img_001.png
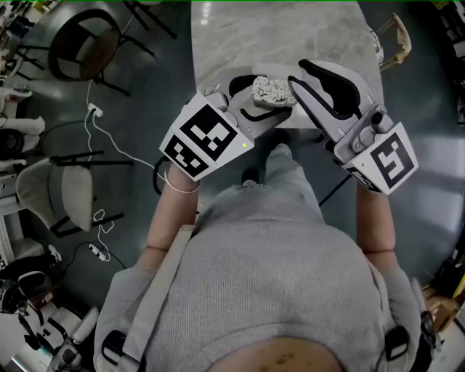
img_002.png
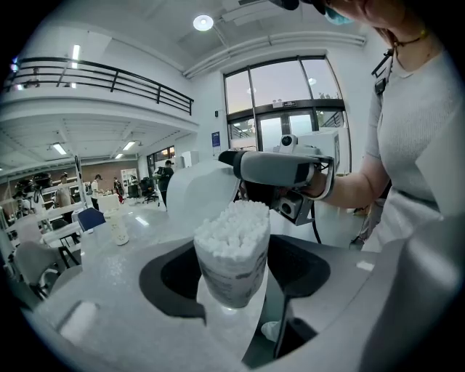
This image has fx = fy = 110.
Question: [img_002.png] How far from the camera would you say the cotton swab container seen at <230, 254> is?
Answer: roughly 0.2 feet

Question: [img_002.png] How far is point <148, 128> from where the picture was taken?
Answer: roughly 9.4 feet

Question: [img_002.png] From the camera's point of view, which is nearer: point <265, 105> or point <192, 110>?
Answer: point <265, 105>

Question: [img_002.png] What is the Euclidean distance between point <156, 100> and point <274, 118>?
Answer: roughly 11.0 feet

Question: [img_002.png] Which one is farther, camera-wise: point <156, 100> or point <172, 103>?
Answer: point <172, 103>

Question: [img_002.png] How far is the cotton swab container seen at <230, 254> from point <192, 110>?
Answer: roughly 15.3 feet

